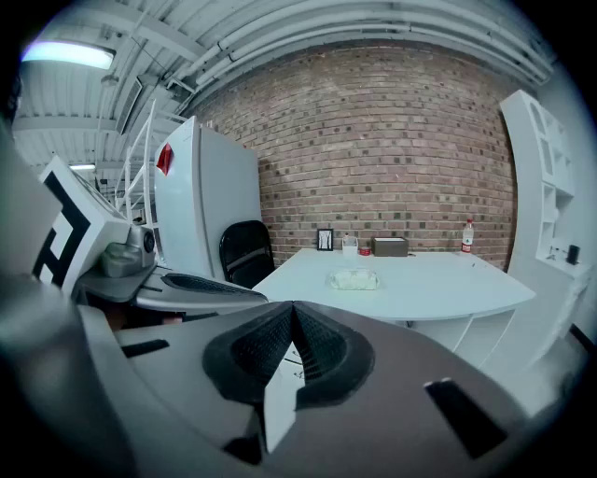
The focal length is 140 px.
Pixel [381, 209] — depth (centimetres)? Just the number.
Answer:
80.4
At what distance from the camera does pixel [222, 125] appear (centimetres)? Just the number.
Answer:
109.3
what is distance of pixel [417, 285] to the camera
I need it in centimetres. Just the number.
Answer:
42.8
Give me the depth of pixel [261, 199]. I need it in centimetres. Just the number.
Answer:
109.1
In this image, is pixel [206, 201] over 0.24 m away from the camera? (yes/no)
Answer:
Yes
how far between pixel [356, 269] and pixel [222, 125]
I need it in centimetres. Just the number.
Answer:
165.8
